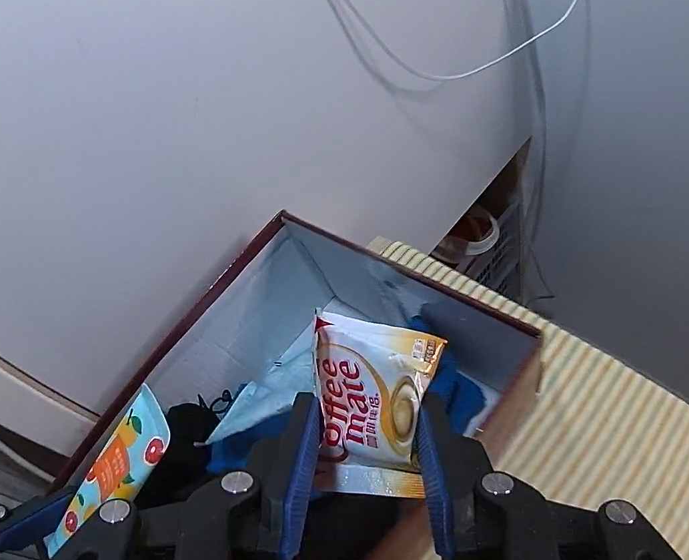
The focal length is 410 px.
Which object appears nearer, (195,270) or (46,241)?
(46,241)

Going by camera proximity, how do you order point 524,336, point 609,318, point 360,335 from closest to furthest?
point 360,335, point 524,336, point 609,318

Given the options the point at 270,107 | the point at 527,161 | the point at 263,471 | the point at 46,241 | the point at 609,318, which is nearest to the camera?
the point at 263,471

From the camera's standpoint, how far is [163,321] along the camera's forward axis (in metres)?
0.281

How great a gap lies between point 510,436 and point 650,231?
0.477 m

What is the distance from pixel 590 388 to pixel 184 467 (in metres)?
0.264

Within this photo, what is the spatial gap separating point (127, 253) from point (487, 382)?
24.3cm

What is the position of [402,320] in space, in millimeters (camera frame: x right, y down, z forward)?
(38, 26, 269)

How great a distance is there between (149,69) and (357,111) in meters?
0.176

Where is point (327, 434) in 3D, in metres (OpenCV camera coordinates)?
(-0.006, 0.048, 0.122)

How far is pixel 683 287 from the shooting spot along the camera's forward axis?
0.494 meters

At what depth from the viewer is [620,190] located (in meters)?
0.490

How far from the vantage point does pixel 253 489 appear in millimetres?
76

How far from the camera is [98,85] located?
0.182 m

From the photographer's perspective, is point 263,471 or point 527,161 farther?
point 527,161

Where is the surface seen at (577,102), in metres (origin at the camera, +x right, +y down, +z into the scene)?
(0.306, -0.241, 0.448)

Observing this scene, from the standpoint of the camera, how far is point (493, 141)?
486 mm

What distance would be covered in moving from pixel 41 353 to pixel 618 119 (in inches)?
25.25

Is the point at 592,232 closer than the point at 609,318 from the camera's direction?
Yes

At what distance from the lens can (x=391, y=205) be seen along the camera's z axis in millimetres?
403

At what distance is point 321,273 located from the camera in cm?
32.2

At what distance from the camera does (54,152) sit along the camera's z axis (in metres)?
0.181

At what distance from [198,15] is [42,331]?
0.220 metres
